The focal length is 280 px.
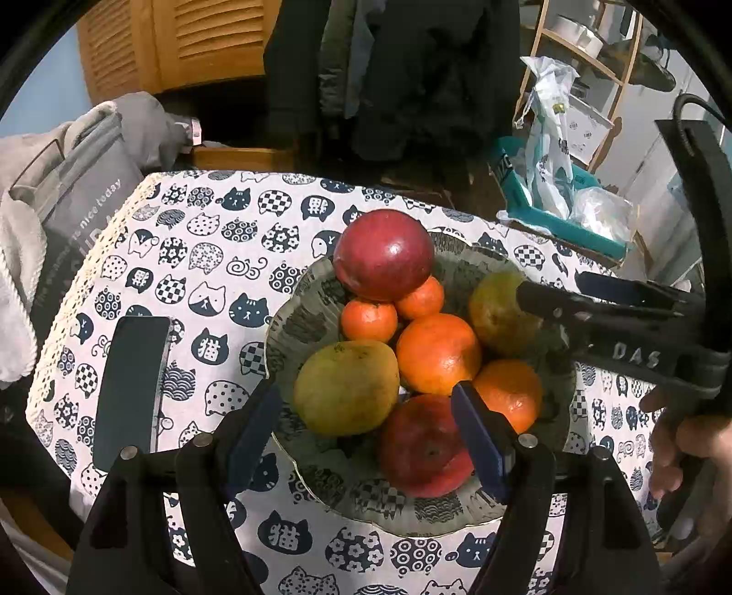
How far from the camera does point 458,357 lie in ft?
0.614

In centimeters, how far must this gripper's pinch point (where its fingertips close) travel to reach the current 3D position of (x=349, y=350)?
5.3

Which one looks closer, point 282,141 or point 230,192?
point 230,192

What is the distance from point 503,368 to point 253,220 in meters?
0.288

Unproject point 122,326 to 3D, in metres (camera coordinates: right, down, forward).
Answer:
(-0.247, 0.018, 0.207)

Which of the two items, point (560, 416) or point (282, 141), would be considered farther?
point (282, 141)

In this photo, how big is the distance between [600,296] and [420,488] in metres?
0.188

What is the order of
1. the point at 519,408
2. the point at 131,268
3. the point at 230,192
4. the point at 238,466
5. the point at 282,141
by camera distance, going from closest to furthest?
the point at 238,466 → the point at 519,408 → the point at 131,268 → the point at 230,192 → the point at 282,141

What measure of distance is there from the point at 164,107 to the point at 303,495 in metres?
0.931

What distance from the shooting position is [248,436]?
0.078 meters

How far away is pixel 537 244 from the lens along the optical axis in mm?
293

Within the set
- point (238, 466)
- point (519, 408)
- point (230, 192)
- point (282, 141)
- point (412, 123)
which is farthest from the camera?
point (282, 141)

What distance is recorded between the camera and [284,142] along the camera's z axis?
60.1cm

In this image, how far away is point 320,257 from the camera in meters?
0.278

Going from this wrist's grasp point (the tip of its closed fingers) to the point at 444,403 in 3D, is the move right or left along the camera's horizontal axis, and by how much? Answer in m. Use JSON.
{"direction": "right", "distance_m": 0.052}

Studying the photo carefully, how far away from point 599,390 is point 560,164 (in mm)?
419

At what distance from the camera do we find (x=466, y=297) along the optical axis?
0.268 meters

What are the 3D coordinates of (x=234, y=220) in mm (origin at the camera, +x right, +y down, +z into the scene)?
(-148, -102, 287)

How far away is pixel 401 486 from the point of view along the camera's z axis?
5.91 inches

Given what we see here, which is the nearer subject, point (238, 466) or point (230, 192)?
point (238, 466)

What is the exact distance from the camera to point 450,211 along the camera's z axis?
1.003 ft

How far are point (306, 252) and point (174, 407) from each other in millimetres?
197

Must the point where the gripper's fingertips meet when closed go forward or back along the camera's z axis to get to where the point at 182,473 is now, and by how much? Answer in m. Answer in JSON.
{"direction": "back", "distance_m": 0.077}

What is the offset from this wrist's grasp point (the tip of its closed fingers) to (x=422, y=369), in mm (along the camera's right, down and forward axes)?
(41, 7, 60)

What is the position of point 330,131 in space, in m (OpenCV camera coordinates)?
(-0.065, -0.343, 0.464)

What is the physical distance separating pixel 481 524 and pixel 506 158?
1.886 ft

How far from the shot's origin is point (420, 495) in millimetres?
147
